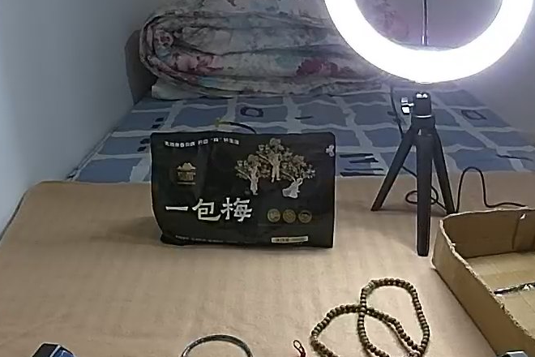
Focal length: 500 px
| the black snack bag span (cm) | 23.3 |
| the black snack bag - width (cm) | 14.3 |
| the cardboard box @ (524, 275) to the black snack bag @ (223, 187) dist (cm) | 39.5 |
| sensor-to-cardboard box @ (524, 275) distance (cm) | 56.0 |
